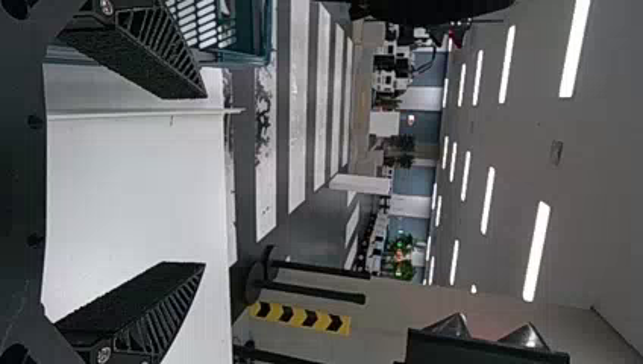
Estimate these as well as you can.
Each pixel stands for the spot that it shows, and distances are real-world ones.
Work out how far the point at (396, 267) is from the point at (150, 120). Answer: 10.68 meters
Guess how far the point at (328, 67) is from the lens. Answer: 4.35 meters
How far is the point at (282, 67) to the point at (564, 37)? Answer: 3.19 meters
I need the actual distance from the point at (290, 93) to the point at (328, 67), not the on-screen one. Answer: 1.52 meters
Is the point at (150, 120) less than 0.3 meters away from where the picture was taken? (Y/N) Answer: N
